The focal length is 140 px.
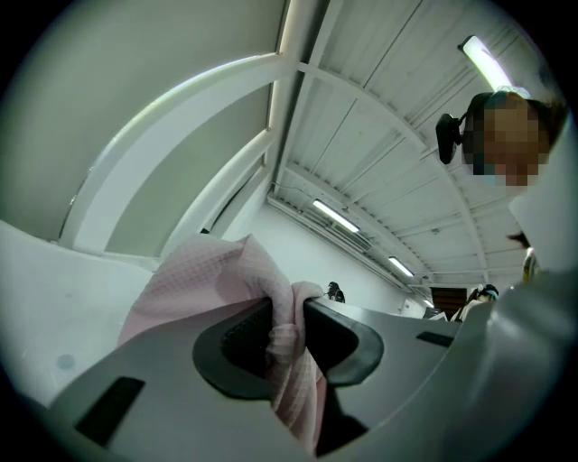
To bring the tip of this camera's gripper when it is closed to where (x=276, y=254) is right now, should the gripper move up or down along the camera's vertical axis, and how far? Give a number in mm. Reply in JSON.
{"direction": "down", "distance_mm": 567}

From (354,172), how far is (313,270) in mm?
2693

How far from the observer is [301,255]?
372.9cm

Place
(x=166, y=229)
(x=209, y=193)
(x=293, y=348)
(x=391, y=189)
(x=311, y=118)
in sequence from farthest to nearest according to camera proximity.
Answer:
(x=391, y=189)
(x=311, y=118)
(x=209, y=193)
(x=166, y=229)
(x=293, y=348)

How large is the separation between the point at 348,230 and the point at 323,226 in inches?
25.88

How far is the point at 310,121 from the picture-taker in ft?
5.314

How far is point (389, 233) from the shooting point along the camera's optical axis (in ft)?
8.619

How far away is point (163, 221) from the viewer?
96.3cm

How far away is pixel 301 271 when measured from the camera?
11.915ft

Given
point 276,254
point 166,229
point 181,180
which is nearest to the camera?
point 181,180

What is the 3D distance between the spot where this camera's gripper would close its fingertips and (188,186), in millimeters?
1376

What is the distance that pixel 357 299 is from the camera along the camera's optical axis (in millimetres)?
3672

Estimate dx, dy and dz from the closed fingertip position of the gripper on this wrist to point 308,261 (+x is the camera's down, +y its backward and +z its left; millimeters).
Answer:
(798, -3619, -607)

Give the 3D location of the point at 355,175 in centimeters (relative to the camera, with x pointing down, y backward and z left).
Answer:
(-92.8, -203.9, -115.0)

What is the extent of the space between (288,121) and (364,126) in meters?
1.081

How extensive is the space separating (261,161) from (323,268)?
124.59 inches

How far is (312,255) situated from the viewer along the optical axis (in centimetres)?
378.5

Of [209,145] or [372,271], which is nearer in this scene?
[209,145]

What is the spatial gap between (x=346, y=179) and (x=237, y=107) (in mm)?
1984

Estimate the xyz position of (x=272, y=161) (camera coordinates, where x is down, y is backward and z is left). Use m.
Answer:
(-1.312, -2.378, 0.264)

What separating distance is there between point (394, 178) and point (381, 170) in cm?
22.7

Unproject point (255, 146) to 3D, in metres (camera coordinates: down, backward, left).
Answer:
(-1.108, -1.595, 0.409)

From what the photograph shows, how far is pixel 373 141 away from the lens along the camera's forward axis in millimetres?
1399

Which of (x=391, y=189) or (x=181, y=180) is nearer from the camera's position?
(x=181, y=180)

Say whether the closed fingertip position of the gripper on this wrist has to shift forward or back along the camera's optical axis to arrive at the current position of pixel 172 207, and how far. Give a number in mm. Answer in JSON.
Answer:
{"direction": "forward", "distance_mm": 883}

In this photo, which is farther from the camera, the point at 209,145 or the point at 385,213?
the point at 385,213

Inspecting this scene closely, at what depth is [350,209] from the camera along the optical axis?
2.534 meters
